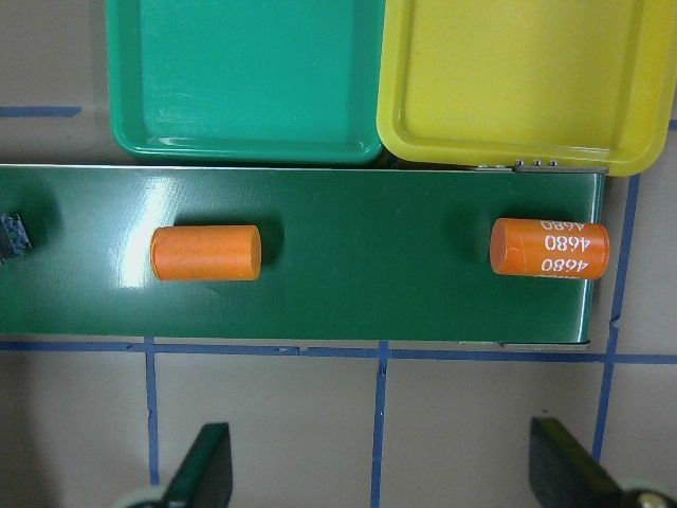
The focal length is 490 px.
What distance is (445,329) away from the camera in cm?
43.4

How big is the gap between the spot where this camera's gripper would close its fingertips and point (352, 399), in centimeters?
37.5

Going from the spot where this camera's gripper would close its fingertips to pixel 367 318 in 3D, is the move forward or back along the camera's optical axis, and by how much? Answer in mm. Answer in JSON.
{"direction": "forward", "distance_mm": 273}

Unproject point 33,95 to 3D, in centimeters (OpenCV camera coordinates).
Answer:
(-29.4, -15.2, 46.8)

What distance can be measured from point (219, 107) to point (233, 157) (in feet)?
0.179

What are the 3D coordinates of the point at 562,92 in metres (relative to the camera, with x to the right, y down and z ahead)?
(0.209, -0.152, 0.463)

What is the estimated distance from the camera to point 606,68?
458 millimetres

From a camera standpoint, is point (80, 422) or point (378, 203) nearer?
point (378, 203)

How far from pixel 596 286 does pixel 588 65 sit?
0.215 m

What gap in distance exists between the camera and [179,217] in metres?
0.423

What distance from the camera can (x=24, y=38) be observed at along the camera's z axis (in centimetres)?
45.9

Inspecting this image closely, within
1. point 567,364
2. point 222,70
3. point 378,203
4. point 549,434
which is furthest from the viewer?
point 567,364

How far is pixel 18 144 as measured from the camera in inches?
18.79

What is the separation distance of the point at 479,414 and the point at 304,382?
0.190 meters

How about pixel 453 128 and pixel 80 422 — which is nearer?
pixel 453 128

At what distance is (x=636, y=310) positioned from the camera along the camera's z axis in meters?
0.505

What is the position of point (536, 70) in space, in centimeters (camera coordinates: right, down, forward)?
(18.3, -17.2, 46.0)

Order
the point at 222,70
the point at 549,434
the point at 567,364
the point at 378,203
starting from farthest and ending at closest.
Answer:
the point at 567,364, the point at 222,70, the point at 378,203, the point at 549,434

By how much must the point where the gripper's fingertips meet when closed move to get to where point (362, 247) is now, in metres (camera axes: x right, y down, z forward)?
(0.007, -0.064, 0.263)

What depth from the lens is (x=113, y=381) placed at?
52.1cm

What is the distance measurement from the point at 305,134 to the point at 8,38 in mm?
292

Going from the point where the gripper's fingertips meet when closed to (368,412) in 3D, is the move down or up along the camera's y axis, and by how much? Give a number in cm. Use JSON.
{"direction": "down", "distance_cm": 11.1}

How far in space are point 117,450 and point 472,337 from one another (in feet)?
1.311

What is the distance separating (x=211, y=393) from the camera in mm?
522

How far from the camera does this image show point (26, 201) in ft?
1.376

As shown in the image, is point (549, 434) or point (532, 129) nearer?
point (549, 434)

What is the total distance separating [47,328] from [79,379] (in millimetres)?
108
